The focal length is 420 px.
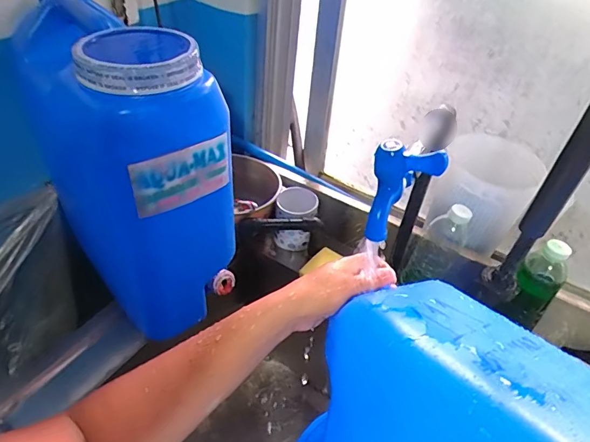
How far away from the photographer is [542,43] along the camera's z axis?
612 mm

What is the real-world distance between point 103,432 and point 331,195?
22.67 inches

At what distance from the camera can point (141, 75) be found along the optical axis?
39.6cm

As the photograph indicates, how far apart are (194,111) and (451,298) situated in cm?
32.2

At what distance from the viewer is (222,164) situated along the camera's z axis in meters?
0.514

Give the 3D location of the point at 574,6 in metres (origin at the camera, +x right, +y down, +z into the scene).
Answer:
(0.379, -0.291, 0.570)

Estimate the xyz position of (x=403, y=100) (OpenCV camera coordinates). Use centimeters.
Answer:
(19.8, -22.0, 76.5)

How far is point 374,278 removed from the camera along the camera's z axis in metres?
0.421

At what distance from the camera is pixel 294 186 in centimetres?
83.7

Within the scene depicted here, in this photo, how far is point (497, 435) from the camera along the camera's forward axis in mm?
264

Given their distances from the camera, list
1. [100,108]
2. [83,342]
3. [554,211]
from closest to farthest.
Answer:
1. [554,211]
2. [100,108]
3. [83,342]

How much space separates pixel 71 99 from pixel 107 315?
0.365 metres

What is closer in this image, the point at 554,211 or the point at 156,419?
the point at 554,211

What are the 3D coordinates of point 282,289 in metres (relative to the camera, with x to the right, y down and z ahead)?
(-0.012, 0.067, 0.411)

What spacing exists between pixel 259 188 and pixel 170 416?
593 mm

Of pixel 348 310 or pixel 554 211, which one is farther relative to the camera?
pixel 348 310

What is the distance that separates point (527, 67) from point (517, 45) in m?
0.037

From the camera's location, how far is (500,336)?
0.348 metres

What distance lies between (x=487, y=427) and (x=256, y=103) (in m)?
0.731

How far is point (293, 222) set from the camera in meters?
0.760

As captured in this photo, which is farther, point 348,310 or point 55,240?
point 55,240

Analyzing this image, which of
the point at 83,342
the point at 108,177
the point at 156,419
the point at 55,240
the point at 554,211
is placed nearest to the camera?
the point at 554,211

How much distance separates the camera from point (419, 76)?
2.382 feet
